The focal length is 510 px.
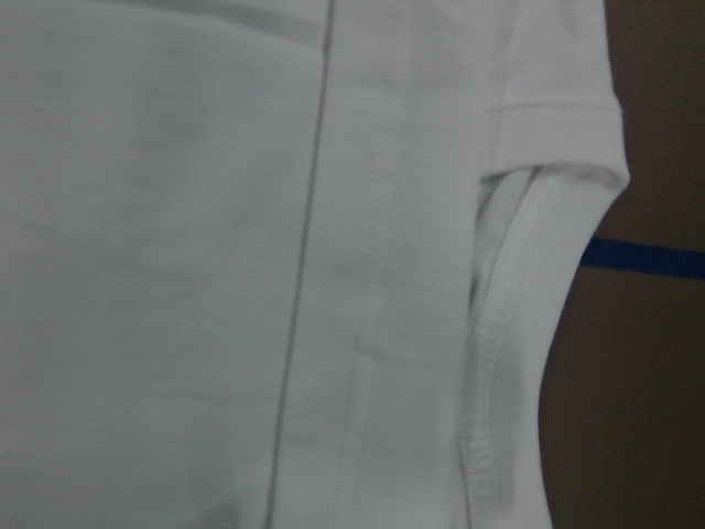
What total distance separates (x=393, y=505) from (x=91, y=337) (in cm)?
9.7

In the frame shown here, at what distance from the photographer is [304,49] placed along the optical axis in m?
0.147

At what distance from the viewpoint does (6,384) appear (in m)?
0.129

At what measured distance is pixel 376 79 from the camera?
15.1 cm

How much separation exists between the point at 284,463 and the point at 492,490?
0.064 meters

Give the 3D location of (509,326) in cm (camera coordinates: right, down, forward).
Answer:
(4.7, 1.9, 15.6)

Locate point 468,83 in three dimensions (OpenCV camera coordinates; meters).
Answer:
(0.035, -0.055, 0.157)

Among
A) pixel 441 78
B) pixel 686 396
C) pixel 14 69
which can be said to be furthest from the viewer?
pixel 686 396

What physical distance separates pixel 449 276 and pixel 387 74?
0.207ft

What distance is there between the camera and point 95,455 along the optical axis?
13.3cm

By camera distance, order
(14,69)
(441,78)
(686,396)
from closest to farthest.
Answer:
(14,69) → (441,78) → (686,396)

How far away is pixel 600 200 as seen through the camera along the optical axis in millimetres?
165

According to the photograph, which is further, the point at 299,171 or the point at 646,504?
the point at 646,504

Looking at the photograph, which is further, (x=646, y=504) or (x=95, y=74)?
(x=646, y=504)

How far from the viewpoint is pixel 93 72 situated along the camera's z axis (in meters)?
0.134

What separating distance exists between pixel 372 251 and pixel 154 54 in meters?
0.081

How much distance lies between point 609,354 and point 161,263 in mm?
143

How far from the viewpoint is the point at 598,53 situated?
0.537 feet

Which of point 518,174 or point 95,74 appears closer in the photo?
point 95,74

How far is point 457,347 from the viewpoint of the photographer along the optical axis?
153 millimetres

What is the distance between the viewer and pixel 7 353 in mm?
129

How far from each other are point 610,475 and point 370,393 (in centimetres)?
8.9

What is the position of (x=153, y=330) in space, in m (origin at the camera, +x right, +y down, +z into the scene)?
(-0.054, 0.018, 0.136)
